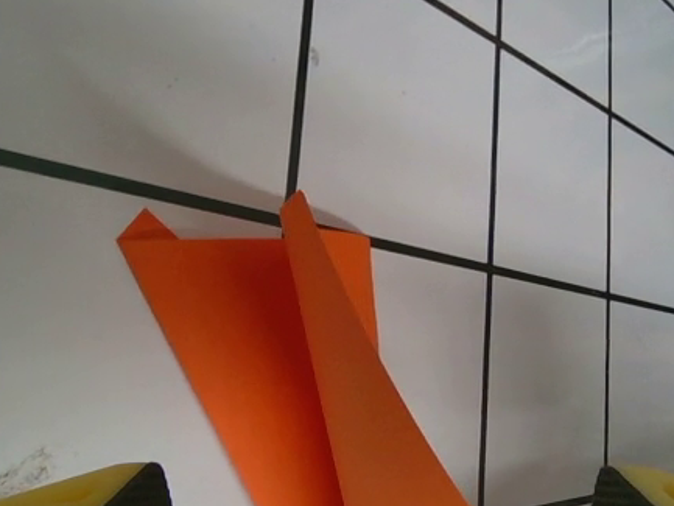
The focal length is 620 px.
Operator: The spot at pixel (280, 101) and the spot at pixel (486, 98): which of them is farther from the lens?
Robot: spot at pixel (486, 98)
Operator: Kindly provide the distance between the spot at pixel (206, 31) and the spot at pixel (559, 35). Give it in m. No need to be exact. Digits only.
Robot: 0.20
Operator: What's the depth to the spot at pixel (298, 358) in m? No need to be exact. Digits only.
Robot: 0.19
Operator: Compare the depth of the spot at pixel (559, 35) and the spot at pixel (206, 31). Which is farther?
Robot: spot at pixel (559, 35)
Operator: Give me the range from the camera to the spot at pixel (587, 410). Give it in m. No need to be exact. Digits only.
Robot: 0.29
